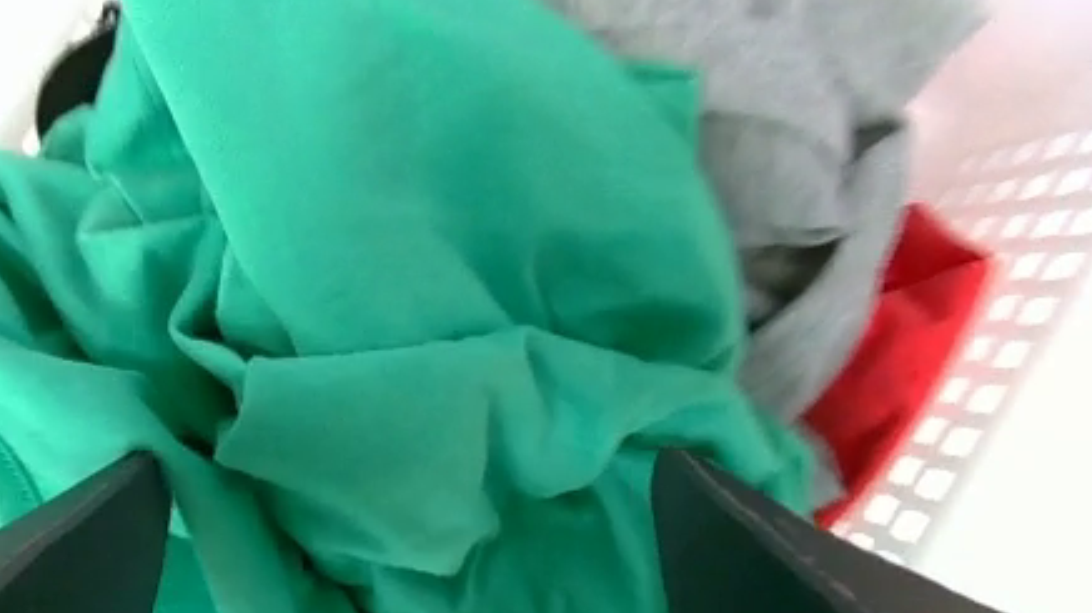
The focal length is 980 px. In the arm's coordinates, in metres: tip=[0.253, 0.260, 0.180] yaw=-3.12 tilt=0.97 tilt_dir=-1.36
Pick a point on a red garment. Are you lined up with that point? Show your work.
Red garment: at (932, 286)
Spot straight below the gripper: (418, 476)
Error right in the image ≈ 0.096 m
Error up in the image ≈ 0.039 m
Image right, in the arm's axes = (cos(yaw), sin(yaw)) = (cos(-3.12), sin(-3.12)) = (-1.000, -0.022)
Image up, in the arm's axes = (-sin(yaw), cos(yaw)) = (0.022, -1.000)
Move = error right * image right + error up * image up = 0.096 * (-1.000, -0.022) + 0.039 * (0.022, -1.000) = (-0.095, -0.041) m
New position = tip + move = (0.253, 0.260) + (-0.095, -0.041) = (0.158, 0.219) m
Length of the move = sqrt((-0.095)^2 + (-0.041)^2) = 0.103 m
Lined up (within 0.02 m)? 0.103 >= 0.02, so no
